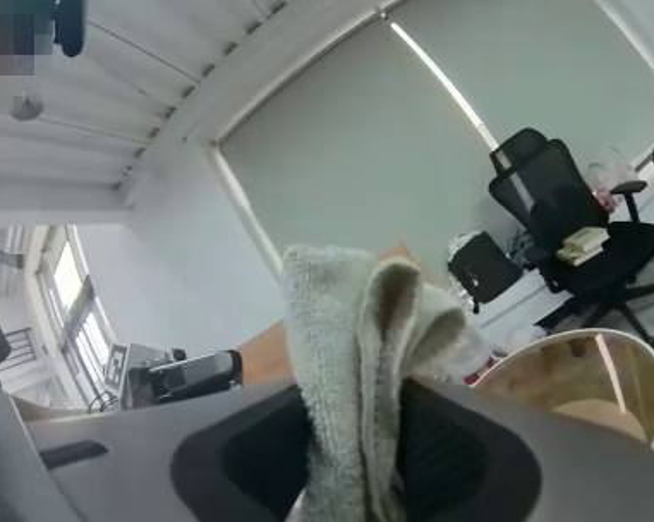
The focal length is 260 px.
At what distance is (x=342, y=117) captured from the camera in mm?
1790

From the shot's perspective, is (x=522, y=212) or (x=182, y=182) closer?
(x=522, y=212)

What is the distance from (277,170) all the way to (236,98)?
0.709 meters

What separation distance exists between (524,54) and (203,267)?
3.075 meters

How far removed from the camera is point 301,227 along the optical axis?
200.1 centimetres

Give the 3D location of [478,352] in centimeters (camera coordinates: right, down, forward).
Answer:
(78.4, 49.7, 120.0)

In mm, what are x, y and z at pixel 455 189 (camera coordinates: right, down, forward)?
(888, -493, 1623)

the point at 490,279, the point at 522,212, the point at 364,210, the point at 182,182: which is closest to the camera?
the point at 522,212

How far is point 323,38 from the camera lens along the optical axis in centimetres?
164.9

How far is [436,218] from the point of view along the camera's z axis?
169.3 cm

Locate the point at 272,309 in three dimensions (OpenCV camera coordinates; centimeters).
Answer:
(-41.4, 36.8, 193.9)

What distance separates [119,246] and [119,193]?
0.588 metres

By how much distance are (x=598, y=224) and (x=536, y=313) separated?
26.02 inches

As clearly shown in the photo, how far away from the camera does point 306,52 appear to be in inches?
67.46

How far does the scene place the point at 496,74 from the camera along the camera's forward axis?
1.382 m

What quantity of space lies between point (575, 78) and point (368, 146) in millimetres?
1752

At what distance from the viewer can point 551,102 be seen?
4.192ft

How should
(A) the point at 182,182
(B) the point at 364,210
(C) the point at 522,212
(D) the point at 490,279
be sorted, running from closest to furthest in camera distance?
(C) the point at 522,212 → (D) the point at 490,279 → (B) the point at 364,210 → (A) the point at 182,182

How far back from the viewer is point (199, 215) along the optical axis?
2.065 metres

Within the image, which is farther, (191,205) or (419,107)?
(191,205)

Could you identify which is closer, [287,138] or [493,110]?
[493,110]

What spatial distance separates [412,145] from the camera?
1669mm

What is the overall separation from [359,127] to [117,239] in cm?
275.3
